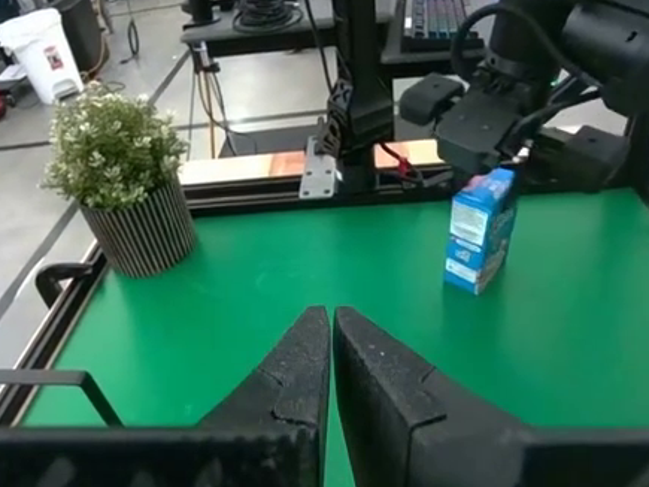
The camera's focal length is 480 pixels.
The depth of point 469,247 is 52.0 cm.
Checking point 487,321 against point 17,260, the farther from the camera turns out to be point 17,260.
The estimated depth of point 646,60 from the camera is 30.8 cm.
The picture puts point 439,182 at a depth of 68.9 cm.
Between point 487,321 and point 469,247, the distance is 8.1 cm.
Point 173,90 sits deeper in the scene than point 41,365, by 290.9 cm.
